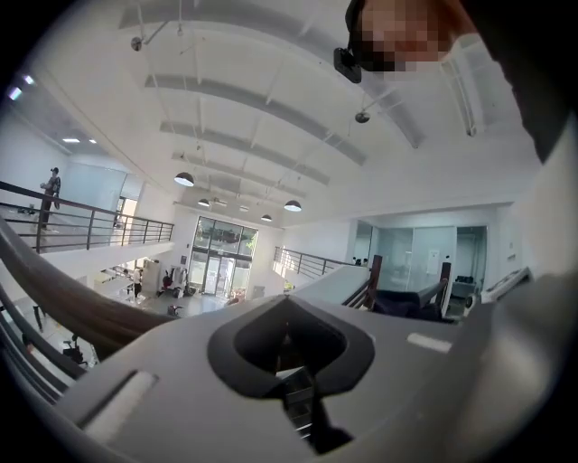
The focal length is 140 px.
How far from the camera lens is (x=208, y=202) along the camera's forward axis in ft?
13.620

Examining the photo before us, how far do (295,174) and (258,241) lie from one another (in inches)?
139.26

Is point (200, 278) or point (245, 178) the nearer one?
point (245, 178)

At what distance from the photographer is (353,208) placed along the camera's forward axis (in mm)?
2629

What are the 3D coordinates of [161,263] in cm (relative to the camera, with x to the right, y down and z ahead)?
(-500.3, 133.8, 424.5)

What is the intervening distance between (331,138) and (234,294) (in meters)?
6.620

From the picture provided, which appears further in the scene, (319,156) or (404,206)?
(319,156)

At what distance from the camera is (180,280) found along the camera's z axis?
450.6cm

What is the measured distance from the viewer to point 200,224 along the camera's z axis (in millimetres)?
5200

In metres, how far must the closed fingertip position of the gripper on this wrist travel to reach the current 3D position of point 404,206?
2.426

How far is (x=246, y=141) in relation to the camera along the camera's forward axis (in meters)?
2.631

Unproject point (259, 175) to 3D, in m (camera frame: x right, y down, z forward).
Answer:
(-0.791, -1.615, 3.851)

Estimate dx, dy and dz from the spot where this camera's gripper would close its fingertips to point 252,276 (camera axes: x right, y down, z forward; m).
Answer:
(-1.528, 2.016, 5.741)

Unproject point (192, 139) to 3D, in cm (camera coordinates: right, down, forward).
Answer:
(-218.0, -211.5, 246.7)

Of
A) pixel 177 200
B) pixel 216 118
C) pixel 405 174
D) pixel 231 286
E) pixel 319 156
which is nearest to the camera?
pixel 405 174

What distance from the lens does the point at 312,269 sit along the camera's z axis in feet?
12.092

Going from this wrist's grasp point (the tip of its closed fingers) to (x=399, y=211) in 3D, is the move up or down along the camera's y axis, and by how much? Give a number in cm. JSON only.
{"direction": "up", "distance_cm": 35.0}

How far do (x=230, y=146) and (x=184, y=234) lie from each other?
421.1 cm

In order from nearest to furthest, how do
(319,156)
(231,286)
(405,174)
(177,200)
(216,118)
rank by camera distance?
(405,174) → (216,118) → (319,156) → (177,200) → (231,286)

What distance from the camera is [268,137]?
2475 millimetres

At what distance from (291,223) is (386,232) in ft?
10.327

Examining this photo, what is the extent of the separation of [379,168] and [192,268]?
6986 mm

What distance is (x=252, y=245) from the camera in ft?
19.938

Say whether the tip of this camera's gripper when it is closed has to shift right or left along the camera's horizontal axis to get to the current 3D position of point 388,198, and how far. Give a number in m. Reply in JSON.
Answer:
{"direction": "right", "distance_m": 1.718}

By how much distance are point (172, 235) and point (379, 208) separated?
668.1 cm

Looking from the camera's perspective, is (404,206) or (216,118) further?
(216,118)

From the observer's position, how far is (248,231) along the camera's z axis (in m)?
6.003
